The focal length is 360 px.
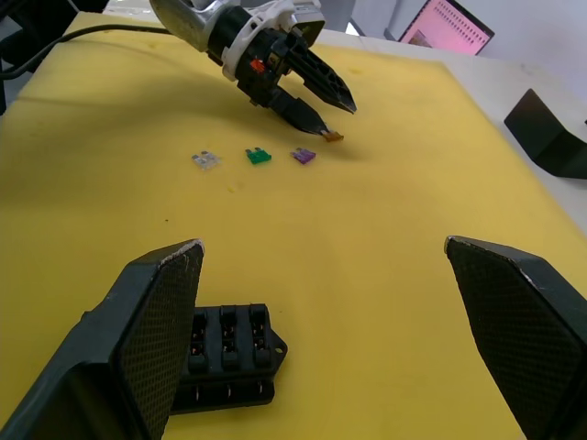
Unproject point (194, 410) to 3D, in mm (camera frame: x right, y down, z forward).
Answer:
(-48, 92, 175)

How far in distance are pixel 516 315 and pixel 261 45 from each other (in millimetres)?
311

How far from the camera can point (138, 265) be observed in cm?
7.4

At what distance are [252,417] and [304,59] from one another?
288mm

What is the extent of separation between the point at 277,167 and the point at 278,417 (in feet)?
0.660

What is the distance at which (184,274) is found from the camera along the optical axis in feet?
0.289

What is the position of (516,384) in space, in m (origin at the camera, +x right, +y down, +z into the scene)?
(0.046, 0.034, 0.073)

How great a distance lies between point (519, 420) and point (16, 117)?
14.95 inches

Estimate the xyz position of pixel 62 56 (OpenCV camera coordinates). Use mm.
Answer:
(-239, -170, 368)

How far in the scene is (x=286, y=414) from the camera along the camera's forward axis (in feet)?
0.612

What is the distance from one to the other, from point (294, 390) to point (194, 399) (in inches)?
2.11

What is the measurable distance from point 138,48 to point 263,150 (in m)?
0.213

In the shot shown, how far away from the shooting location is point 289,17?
33.0 cm

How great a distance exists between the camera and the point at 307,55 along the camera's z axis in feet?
1.092

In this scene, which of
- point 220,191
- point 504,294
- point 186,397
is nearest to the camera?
point 504,294

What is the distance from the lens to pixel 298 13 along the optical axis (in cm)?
33.7

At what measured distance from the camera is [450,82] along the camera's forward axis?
0.562 m

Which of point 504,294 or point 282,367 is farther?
point 282,367

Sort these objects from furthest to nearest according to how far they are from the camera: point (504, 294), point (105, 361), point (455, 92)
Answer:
1. point (455, 92)
2. point (504, 294)
3. point (105, 361)

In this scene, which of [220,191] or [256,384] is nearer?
[256,384]

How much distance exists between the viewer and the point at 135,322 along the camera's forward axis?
0.061 m

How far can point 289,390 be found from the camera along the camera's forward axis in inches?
7.70
